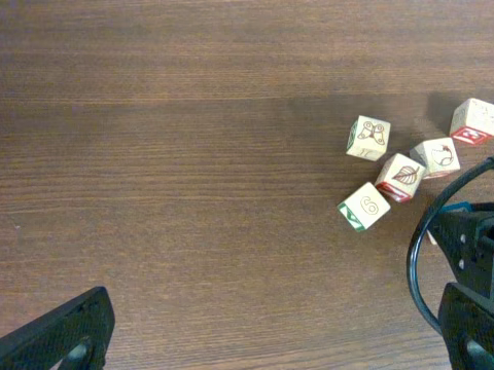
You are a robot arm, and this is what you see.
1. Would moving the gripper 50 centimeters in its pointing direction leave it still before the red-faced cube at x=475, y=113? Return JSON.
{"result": false}
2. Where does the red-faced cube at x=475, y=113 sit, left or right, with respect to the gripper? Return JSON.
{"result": "right"}
